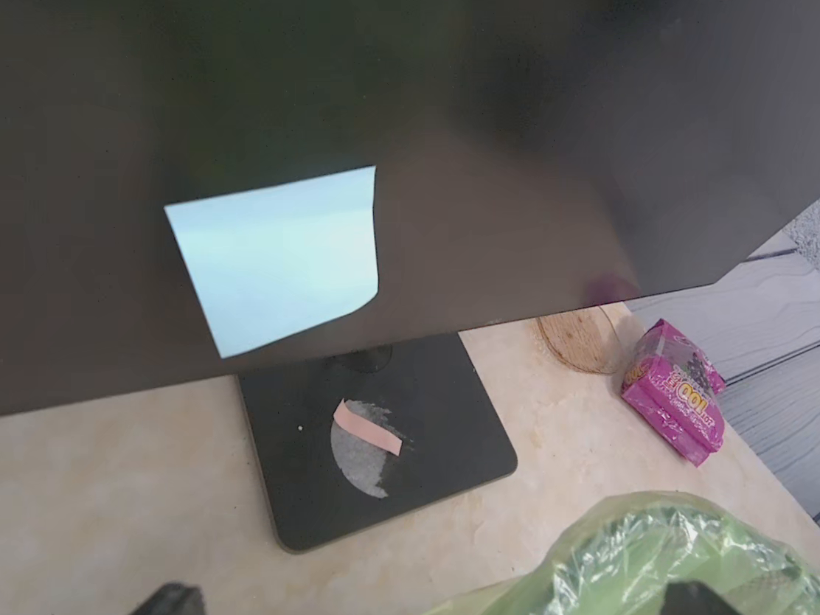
alignment offset from the gripper axis to the blue sticky note (inches; count right and down as positive) ... (-2.1, -0.7)
the blue sticky note distance to camera (inches) ... 7.7
